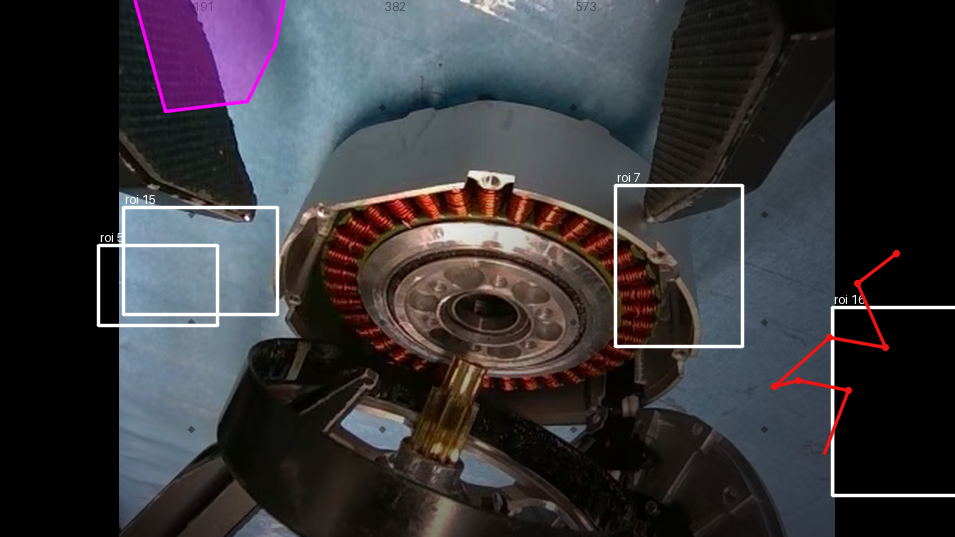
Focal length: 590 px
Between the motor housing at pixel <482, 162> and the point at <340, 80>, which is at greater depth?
The farther one is the point at <340, 80>.
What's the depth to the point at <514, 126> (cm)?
Looks like 10.0 cm.
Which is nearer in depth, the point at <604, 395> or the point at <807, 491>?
Should be the point at <604, 395>.
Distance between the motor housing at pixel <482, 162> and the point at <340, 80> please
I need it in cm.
Just about 4.6 cm.
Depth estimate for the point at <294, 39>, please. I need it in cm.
About 11.6 cm from the camera.
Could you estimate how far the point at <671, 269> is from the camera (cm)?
About 10.3 cm.
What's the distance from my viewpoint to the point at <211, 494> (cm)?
I'd estimate 10.9 cm.
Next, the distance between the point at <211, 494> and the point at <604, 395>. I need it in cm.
Somewhere around 8.9 cm.
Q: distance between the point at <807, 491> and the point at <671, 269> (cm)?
Best guess: 18.7 cm.
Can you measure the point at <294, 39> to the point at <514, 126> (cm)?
5.1 cm or so.
